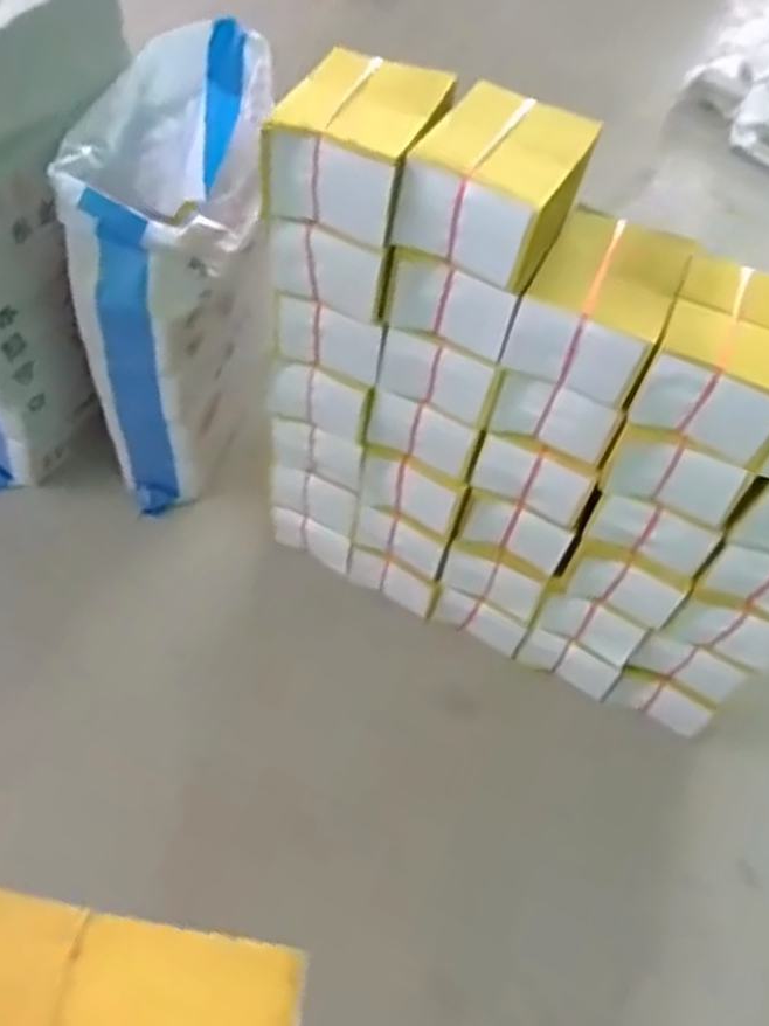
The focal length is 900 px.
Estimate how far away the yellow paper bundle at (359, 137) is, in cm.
107.2
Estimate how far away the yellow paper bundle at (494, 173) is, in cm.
105.5
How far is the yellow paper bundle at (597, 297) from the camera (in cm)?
111.3
